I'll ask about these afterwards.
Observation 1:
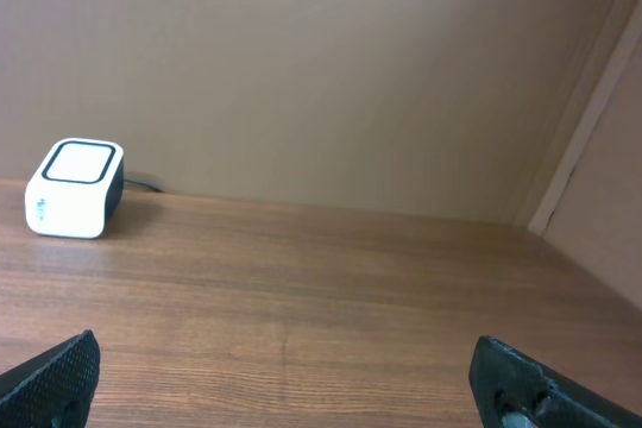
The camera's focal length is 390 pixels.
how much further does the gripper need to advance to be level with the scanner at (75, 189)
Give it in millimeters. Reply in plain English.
About 349 millimetres.

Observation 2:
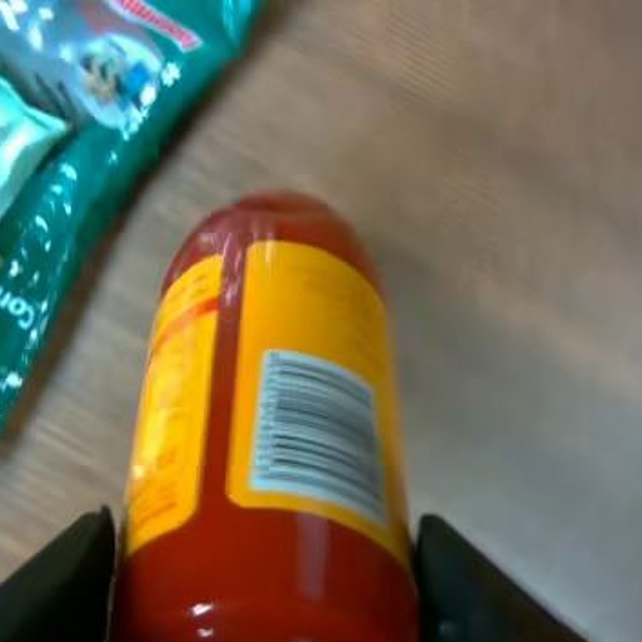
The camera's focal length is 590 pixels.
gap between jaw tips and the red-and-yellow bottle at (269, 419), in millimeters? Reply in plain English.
approx 22 millimetres

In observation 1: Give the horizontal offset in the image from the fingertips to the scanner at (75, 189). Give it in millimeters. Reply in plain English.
250 millimetres left.

